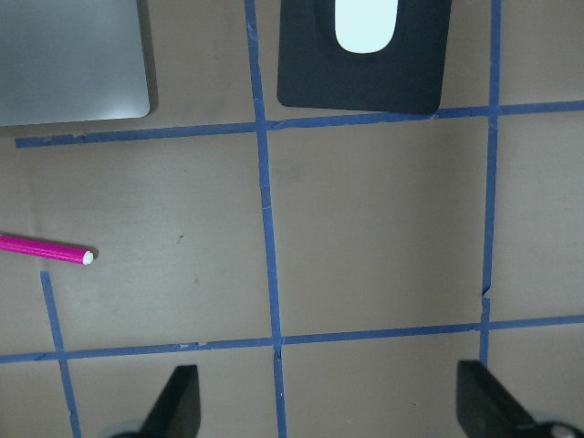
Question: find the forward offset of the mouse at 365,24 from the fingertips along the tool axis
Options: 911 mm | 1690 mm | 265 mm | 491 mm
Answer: 265 mm

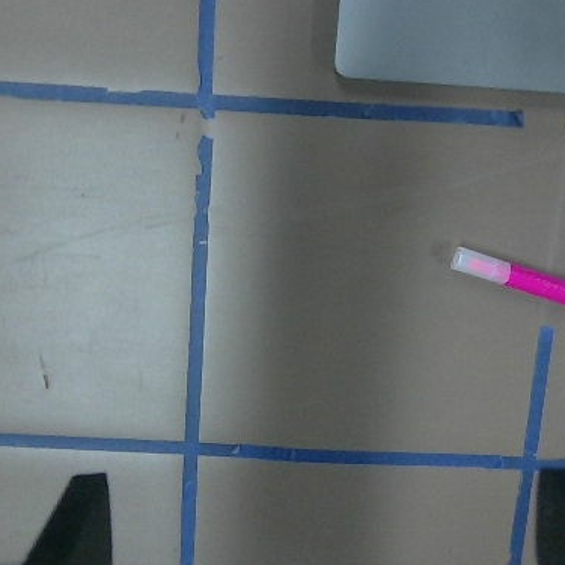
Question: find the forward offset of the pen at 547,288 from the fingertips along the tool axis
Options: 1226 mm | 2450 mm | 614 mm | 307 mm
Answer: 307 mm

